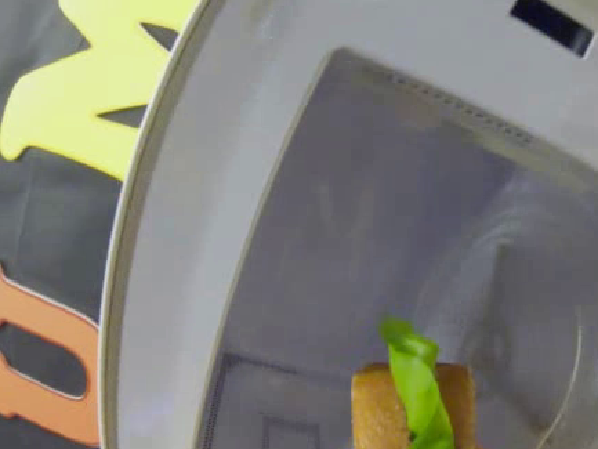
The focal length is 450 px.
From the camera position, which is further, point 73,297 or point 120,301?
point 73,297

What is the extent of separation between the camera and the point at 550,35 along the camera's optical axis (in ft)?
0.272

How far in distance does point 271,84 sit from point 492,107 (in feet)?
0.166

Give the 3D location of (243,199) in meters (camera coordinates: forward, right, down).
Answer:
(0.101, -0.013, -0.007)

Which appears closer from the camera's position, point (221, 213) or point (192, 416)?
point (221, 213)

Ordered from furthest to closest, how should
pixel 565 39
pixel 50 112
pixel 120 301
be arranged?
pixel 50 112, pixel 120 301, pixel 565 39

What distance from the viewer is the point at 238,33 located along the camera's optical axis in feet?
0.290

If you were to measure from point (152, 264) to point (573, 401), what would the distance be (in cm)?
20.9

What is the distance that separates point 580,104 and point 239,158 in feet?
0.275

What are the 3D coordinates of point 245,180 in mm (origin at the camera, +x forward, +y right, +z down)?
(100, -12, -11)

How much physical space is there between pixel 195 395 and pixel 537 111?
130 millimetres

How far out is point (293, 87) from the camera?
0.304 feet

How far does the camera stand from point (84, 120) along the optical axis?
1.707ft

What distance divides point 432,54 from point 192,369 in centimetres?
11.1

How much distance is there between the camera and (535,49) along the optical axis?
0.085 m

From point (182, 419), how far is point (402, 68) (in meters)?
0.129

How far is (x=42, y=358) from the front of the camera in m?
0.597

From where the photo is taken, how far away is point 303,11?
8.6 cm

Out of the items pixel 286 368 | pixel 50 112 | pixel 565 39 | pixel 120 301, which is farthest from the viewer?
pixel 50 112

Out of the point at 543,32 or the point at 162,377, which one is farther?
the point at 162,377

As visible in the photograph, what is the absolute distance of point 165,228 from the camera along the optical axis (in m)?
0.104

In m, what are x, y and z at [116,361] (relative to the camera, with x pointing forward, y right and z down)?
(0.117, -0.056, 0.042)

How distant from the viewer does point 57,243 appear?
1.781 feet
